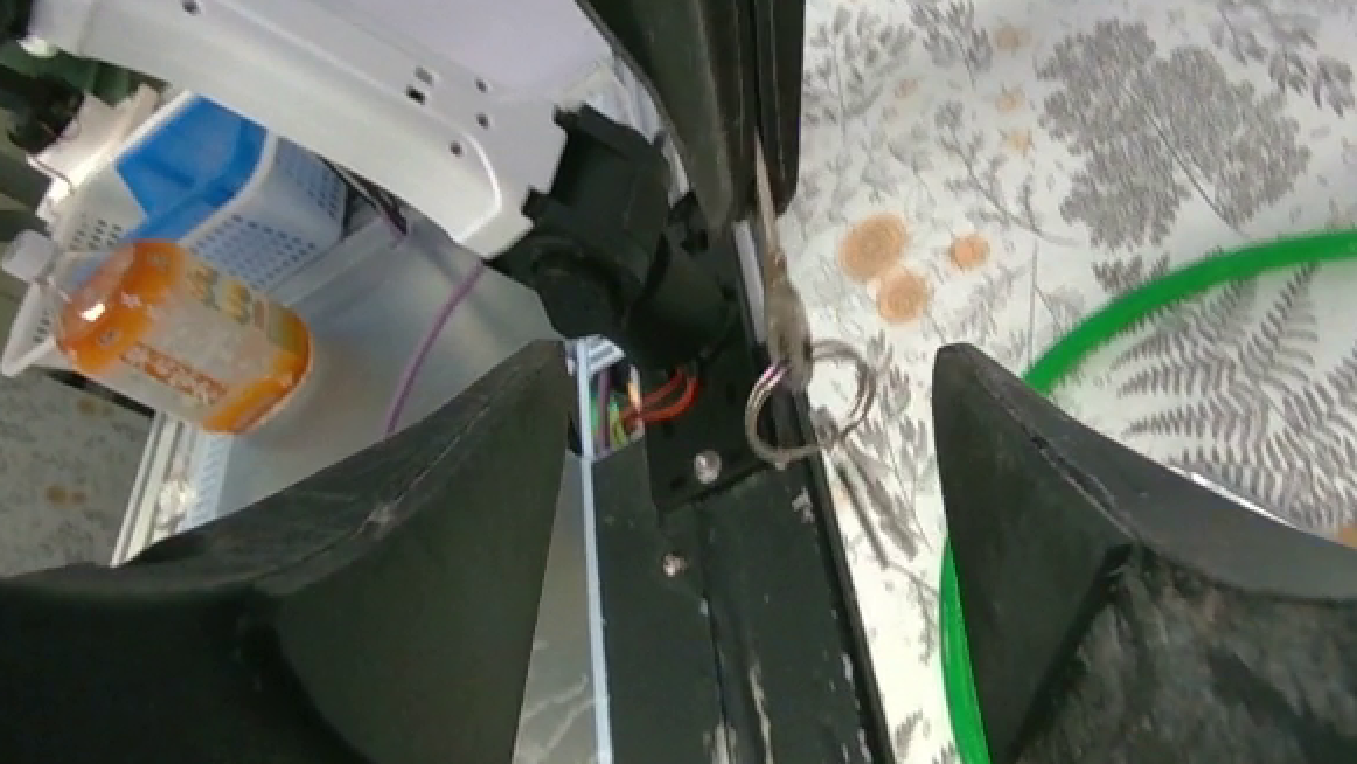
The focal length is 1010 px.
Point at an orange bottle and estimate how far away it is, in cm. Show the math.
Pixel: (171, 332)
Endpoints: (121, 391), (186, 254)
Apparent size = sqrt((186 - 121)^2 + (391 - 254)^2) = 152 px
Real size ≈ 10.4 cm
Distance = focal length * real size / apparent size = 1010 * 10.4 / 152 = 69.1 cm
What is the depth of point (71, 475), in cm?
201.9
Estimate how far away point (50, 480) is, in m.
1.98
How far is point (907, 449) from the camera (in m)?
0.45
